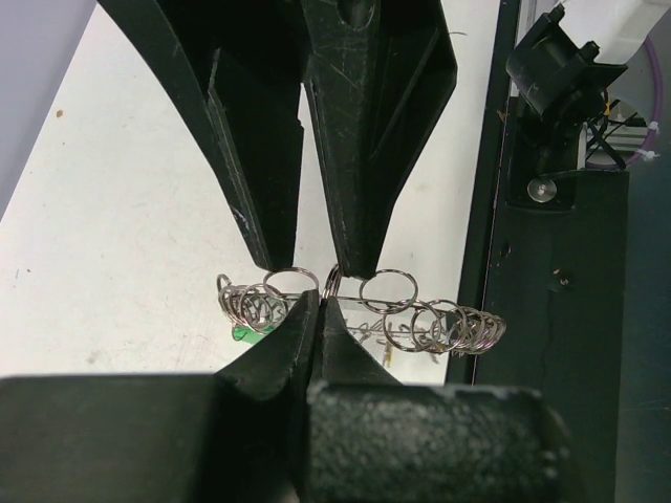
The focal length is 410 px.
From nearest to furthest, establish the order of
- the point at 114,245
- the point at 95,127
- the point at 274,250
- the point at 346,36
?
the point at 346,36 → the point at 274,250 → the point at 114,245 → the point at 95,127

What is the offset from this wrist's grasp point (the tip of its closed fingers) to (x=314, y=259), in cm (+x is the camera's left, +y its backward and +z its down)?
(1.9, -35.4, -1.3)

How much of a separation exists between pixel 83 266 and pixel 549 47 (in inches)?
24.40

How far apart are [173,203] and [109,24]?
0.400 metres

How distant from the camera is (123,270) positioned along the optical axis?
1.841ft

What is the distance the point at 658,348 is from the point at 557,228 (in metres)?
0.149

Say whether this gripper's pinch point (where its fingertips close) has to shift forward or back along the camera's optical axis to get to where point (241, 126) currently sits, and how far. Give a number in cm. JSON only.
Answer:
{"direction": "back", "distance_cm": 2.7}

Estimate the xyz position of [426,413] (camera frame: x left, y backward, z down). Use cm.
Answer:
(-0.7, -3.2, 1.2)

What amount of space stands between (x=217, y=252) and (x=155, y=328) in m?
0.125

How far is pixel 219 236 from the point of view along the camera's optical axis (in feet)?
1.781

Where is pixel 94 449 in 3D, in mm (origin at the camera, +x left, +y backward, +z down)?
(18, -30, 14)

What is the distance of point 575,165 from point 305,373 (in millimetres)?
487

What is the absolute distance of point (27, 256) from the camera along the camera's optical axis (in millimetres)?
606

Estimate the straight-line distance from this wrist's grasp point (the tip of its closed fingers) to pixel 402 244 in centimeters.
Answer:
34.6

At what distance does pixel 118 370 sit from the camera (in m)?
0.520

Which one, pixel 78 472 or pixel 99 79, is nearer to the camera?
pixel 78 472

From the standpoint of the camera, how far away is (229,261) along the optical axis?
0.529 metres

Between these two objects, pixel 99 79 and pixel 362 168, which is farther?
pixel 99 79

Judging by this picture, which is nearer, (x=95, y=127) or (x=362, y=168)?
(x=362, y=168)

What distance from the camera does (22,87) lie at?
656 millimetres

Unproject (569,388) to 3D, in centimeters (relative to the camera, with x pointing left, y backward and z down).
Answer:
(-23.3, -40.3, 13.0)

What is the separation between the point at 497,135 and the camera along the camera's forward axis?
497 mm

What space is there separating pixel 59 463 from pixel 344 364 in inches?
2.33

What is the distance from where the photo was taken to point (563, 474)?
1.15 inches

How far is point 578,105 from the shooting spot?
0.376m

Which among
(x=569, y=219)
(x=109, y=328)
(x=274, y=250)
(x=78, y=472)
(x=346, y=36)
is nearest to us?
(x=78, y=472)

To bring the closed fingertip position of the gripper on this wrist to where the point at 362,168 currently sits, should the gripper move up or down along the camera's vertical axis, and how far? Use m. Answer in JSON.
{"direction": "up", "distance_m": 0.042}
